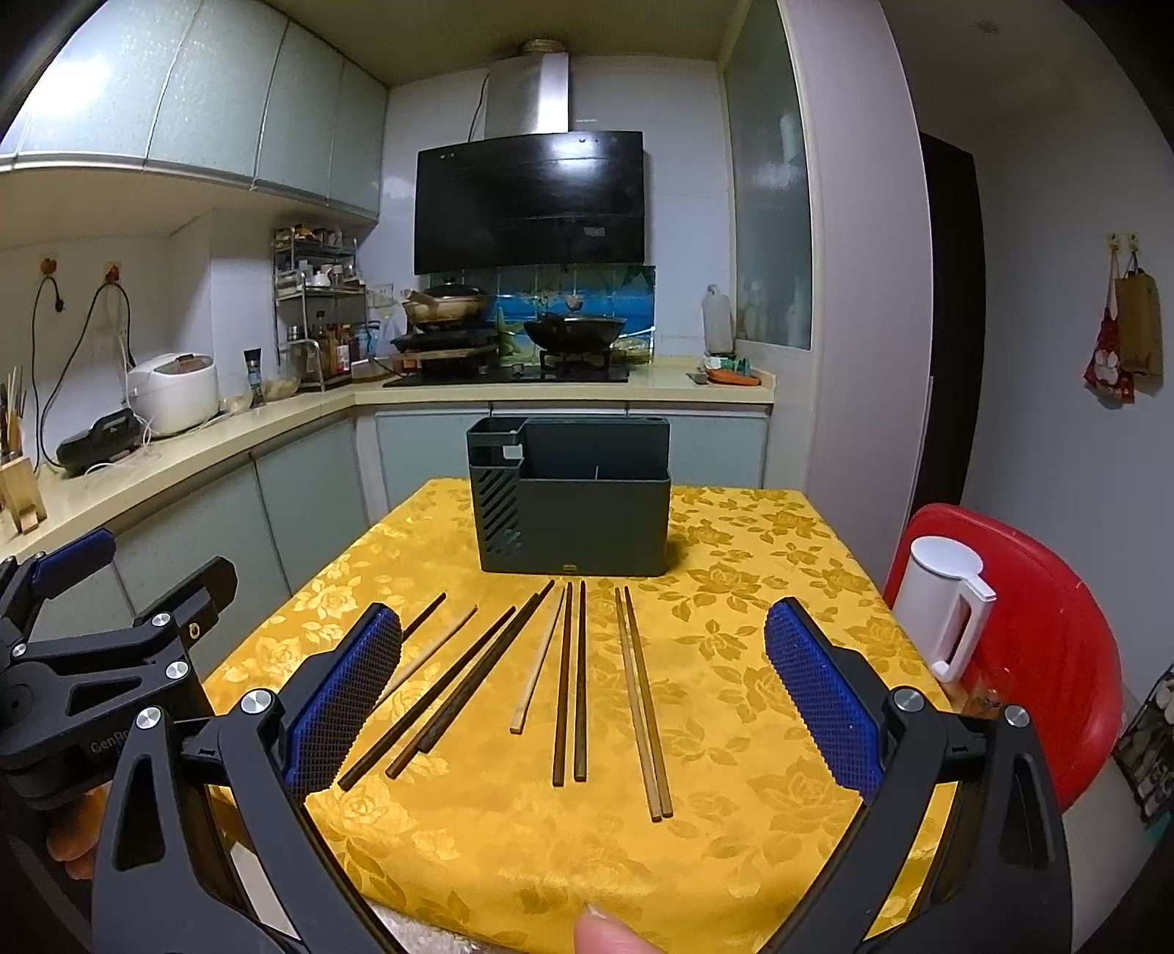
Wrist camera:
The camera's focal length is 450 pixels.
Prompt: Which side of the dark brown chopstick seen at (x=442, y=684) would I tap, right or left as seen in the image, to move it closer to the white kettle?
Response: left

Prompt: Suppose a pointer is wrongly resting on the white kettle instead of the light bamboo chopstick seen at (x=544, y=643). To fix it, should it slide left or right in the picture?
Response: left

